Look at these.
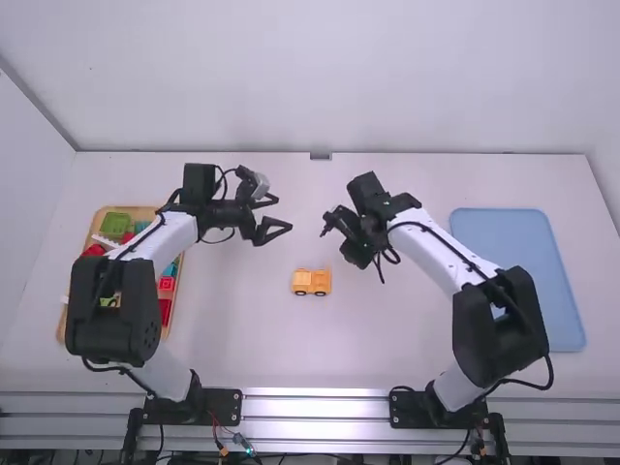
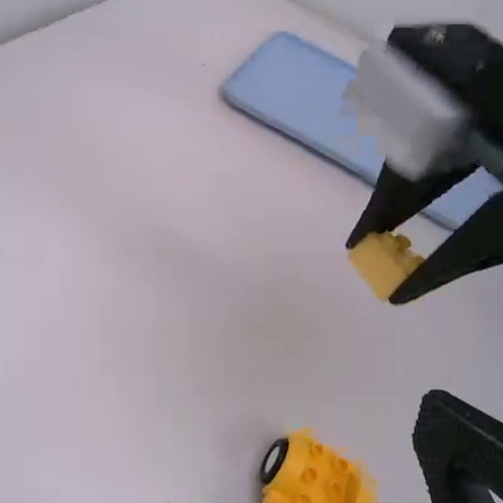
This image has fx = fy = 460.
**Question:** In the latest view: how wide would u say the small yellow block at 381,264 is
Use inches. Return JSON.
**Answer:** {"result_in": 1.2}

